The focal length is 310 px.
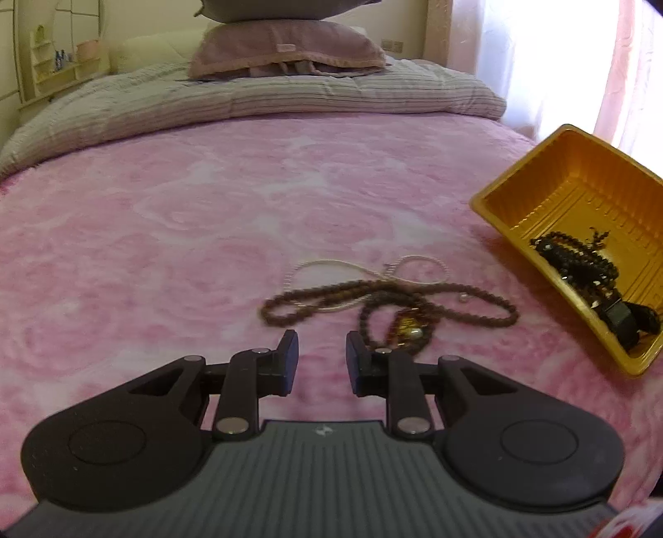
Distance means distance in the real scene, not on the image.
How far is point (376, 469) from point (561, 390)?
0.689 feet

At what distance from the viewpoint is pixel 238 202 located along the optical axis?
0.349m

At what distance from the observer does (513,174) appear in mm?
309

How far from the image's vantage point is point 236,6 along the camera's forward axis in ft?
1.645

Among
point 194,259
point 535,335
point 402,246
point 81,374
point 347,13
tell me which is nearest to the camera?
point 81,374

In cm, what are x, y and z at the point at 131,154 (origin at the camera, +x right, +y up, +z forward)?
(-35.3, 19.7, 46.3)

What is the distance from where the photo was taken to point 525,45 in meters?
0.991

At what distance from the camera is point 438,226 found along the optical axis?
0.340m

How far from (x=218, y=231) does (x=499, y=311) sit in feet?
0.918

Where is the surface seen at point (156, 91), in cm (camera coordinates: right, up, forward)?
(-36.4, 37.3, 52.6)

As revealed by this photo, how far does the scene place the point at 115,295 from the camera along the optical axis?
223mm

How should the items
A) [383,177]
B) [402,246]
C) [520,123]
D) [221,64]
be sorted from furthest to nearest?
[520,123] > [221,64] > [383,177] > [402,246]

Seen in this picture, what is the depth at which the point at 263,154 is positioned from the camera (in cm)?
46.3

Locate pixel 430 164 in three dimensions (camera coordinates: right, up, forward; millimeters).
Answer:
(180, 163, 478)

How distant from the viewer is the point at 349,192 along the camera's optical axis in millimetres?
383

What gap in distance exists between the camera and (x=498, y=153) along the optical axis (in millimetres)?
564

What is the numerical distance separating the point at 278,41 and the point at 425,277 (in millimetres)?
629

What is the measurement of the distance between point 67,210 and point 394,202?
453mm

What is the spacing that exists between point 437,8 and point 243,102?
6.040 feet

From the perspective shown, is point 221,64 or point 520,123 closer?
point 221,64

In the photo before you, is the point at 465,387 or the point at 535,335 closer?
the point at 465,387

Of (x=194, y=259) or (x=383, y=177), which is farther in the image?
(x=383, y=177)

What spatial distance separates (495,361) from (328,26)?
788 millimetres
